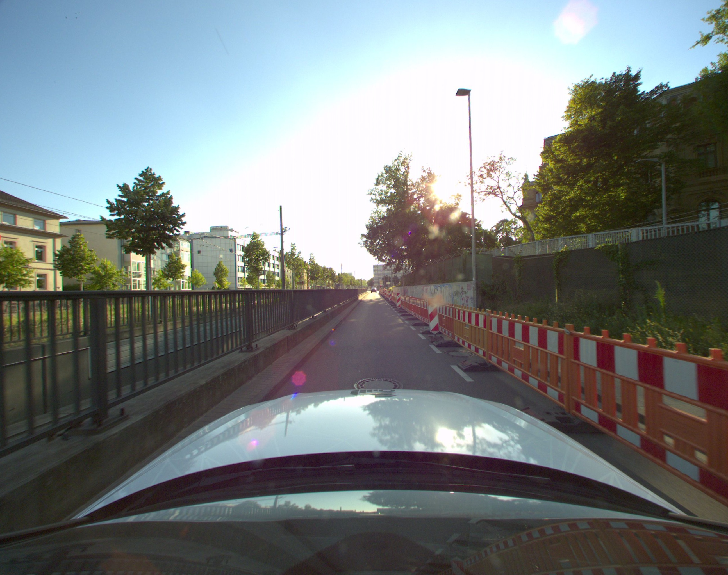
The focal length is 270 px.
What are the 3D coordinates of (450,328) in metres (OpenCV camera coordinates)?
(2.33, 1.20, 7.74)

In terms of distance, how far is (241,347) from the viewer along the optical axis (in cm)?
426

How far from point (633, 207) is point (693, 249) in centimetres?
1749

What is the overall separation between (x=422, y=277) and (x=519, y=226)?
12.1 meters

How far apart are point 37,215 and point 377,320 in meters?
47.8

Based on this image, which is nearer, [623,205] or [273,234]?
[623,205]

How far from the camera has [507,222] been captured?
28.8 m

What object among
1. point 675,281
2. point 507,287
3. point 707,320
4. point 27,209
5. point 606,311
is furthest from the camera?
point 27,209

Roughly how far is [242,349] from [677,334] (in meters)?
7.32

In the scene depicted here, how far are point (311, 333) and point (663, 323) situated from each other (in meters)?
7.93

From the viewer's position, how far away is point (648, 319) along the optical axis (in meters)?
5.19

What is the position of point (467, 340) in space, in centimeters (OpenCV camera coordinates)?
(231, 126, 638)

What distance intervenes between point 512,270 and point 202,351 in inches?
488

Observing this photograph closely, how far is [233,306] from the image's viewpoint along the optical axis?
4088 millimetres

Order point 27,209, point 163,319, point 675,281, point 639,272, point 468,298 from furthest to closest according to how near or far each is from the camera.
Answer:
1. point 27,209
2. point 468,298
3. point 639,272
4. point 675,281
5. point 163,319

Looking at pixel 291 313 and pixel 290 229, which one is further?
pixel 290 229

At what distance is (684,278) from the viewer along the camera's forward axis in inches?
216

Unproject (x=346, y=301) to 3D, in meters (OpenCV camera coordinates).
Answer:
(-1.81, 1.22, 21.69)

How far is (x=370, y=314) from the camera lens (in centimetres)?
1682

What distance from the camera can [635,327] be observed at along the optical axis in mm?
5494

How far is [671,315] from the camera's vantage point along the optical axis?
5.71m

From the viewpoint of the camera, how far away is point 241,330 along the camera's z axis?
14.2 feet

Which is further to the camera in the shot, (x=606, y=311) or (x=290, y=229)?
(x=290, y=229)
